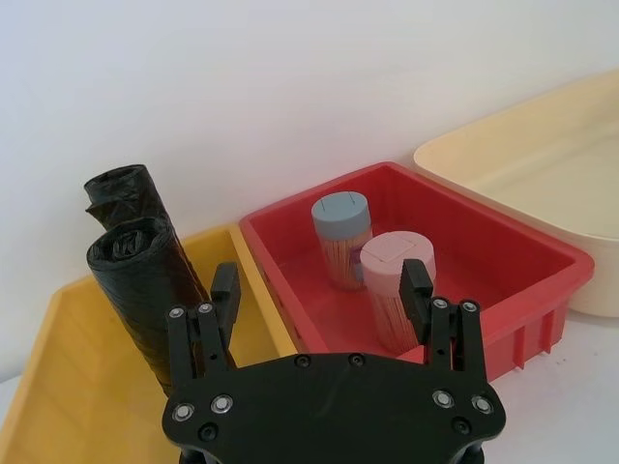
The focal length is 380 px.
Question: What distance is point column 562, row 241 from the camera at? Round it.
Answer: 27 centimetres.

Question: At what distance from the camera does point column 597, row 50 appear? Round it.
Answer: 52 centimetres.

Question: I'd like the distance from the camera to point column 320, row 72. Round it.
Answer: 38 centimetres.

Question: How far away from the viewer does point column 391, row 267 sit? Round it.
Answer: 26 centimetres.

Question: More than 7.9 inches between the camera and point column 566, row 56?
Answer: Yes.

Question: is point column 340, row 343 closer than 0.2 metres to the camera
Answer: No.

